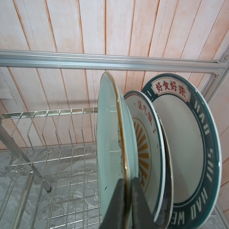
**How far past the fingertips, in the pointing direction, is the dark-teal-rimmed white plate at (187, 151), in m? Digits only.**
0.054

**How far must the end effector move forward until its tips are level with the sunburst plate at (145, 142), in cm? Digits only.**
6.1

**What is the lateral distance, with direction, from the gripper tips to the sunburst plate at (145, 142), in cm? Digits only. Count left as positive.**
-2.3

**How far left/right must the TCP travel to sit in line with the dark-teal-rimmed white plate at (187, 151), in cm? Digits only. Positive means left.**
-7.3

